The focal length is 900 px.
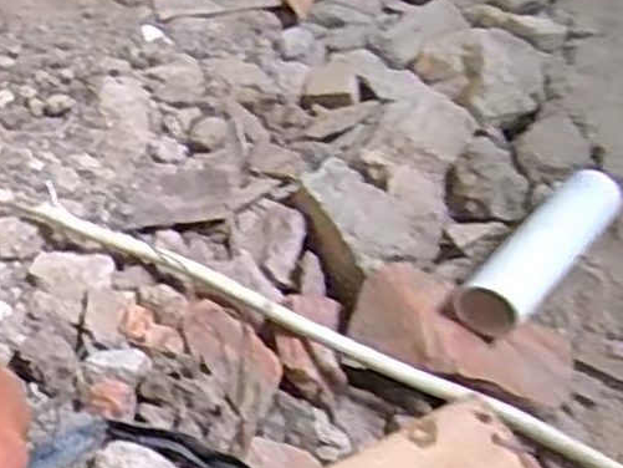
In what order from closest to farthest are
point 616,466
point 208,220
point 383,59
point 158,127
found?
point 616,466
point 208,220
point 158,127
point 383,59

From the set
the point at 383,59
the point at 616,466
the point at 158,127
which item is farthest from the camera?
the point at 383,59

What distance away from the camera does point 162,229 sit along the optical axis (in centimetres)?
51.2

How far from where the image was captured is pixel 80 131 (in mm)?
560

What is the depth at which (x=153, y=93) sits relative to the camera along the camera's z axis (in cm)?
58.7

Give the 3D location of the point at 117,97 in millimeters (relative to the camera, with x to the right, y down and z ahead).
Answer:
(-127, -89, 576)

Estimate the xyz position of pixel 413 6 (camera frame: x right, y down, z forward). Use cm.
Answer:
(7.4, -16.7, 67.3)

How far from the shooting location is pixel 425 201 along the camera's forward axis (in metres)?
0.552

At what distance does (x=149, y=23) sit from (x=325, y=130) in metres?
0.166

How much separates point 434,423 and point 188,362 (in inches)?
5.82

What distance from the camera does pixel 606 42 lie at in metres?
0.632

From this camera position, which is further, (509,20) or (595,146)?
(509,20)

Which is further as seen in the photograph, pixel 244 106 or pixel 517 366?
pixel 244 106

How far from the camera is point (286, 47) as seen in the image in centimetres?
63.2

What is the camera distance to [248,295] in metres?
0.461

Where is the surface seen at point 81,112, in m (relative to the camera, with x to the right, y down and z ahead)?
(-0.149, -0.079, 0.571)

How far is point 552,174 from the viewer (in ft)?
1.773

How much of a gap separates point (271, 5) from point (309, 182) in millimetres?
195

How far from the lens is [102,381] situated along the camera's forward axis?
432 mm

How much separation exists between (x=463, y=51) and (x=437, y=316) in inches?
8.94

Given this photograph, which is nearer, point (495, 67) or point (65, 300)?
point (65, 300)

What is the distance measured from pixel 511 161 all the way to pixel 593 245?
0.076 metres

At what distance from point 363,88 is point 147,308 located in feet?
0.707
